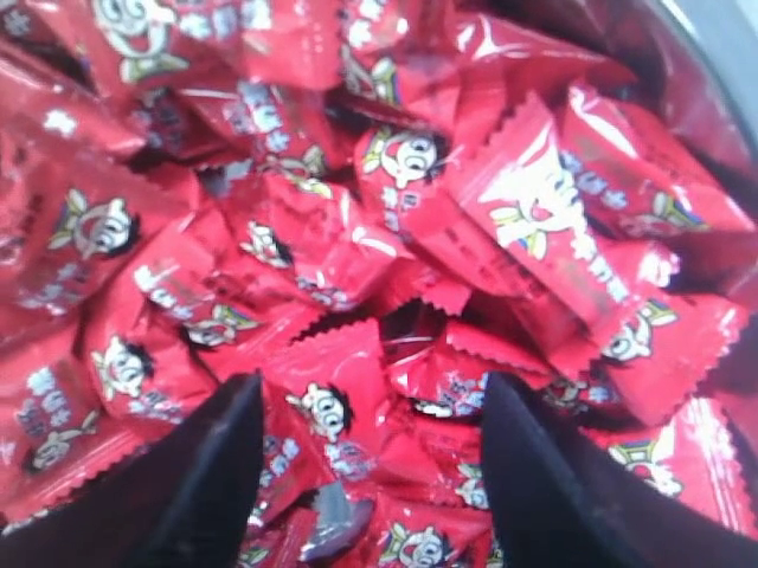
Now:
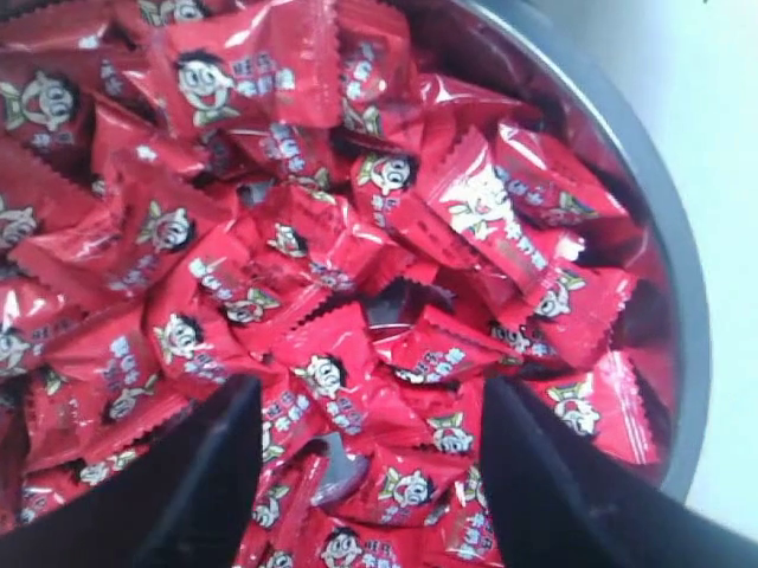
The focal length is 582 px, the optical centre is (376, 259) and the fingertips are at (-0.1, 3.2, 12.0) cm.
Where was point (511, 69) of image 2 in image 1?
[588, 8]
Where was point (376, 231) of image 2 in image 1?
[386, 236]
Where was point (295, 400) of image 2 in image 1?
[280, 447]
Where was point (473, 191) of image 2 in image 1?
[527, 187]
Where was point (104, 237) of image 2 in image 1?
[3, 240]
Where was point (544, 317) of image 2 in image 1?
[614, 361]
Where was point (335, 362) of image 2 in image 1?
[338, 396]
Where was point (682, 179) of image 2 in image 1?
out of view
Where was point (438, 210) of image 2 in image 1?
[476, 213]
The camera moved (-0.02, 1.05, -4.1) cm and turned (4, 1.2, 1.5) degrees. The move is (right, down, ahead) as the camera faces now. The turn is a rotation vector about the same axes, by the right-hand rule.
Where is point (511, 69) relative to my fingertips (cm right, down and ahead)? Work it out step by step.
In image 1: (588, 8)
Lens distortion: small
Corrected for the turn = (588, 8) rotated by (-4, -1.2, -1.5) degrees = (563, 51)
Shift in x = 563 − 511 = 52 px
Pixels from centre = 563 − 376 = 187 px
Depth = (focal length × move right − pixels from centre × move ahead) / shift = (582 × (-0.02) − 187 × (-4.1)) / 52 = (-11.64 − (-766.7)) / 52 = 755.06 / 52 = 14.5 cm
Right of the camera = (x − centre x) × depth / focal length = (511 − 376) × 14.5 / 582 = 3.4 cm
Down from the camera = (y − centre y) × depth / focal length = (69 − 259) × 14.5 / 582 = -4.7 cm
Offset = (right, down, depth) − fingertips = (3.4, -4.7, 14.5) − (-0.1, 3.2, 12.0) = (3.5, -7.9, 2.5) cm
Would closing now pinch that exact spot? no
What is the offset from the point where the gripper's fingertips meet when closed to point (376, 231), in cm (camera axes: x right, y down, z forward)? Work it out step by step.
In image 1: (386, 236)
Lens distortion: small
Corrected for the turn = (386, 236) rotated by (-4, -1.2, -1.5) degrees = (374, 277)
Shift in y = 277 − 231 = 46 px
Pixels from centre = 277 − 259 = 18 px
Depth = (focal length × move down − pixels from centre × move ahead) / shift = (582 × 1.05 − 18 × (-4.1)) / 46 = (611.1 − (-73.8)) / 46 = 684.9 / 46 = 14.9 cm
Right of the camera = (x − centre x) × depth / focal length = (376 − 376) × 14.9 / 582 = 0.0 cm
Down from the camera = (y − centre y) × depth / focal length = (231 − 259) × 14.9 / 582 = -0.7 cm
Offset = (right, down, depth) − fingertips = (0.0, -0.7, 14.9) − (-0.1, 3.2, 12.0) = (0.1, -3.9, 2.9) cm
Would closing now pinch that exact spot? no
